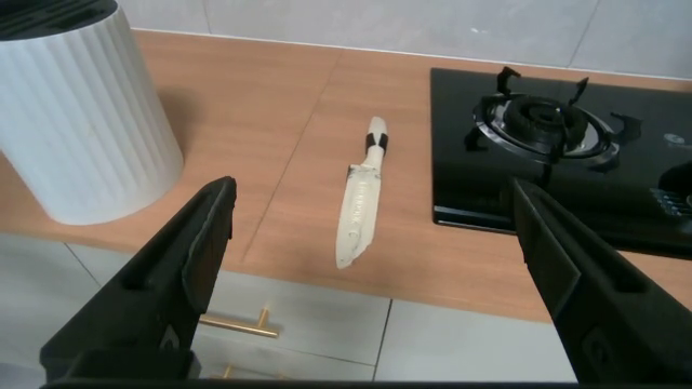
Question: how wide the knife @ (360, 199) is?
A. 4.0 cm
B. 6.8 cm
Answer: A. 4.0 cm

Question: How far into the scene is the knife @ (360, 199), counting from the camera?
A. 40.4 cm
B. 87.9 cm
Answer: A. 40.4 cm

